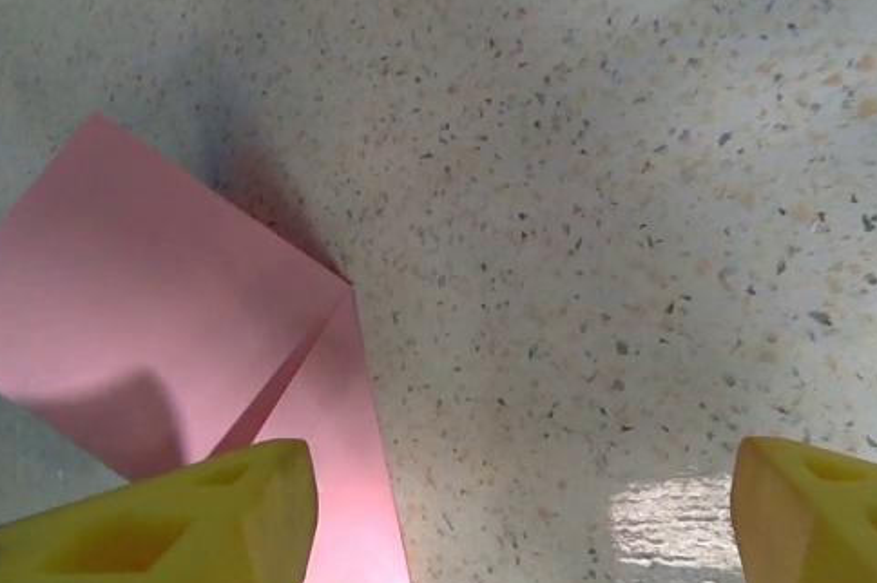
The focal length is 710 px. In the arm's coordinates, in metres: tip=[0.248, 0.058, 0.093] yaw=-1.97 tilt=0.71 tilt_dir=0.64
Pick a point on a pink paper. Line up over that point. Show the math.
Pink paper: at (129, 306)
Going straight down, the gripper lands at: (748, 322)
Offset right in the picture: about -0.159 m
Offset up in the picture: about -0.006 m (as if seen from straight overhead; perspective puts the point's pixel above the landing spot)
Picture right, in the arm's axes = (cos(yaw), sin(yaw)) = (cos(-1.97), sin(-1.97)) = (-0.389, -0.921)
Picture up, in the arm's axes = (-sin(yaw), cos(yaw)) = (0.921, -0.389)
Move = offset right * picture right + offset up * picture up = -0.159 * (-0.389, -0.921) + (-0.006) * (0.921, -0.389) = (0.056, 0.149) m
New position = tip + move = (0.248, 0.058) + (0.056, 0.149) = (0.304, 0.207) m
Distance to move = sqrt(0.056^2 + 0.149^2) = 0.159 m
Lined up before the move (within 0.02 m)? 0.159 >= 0.02, so no
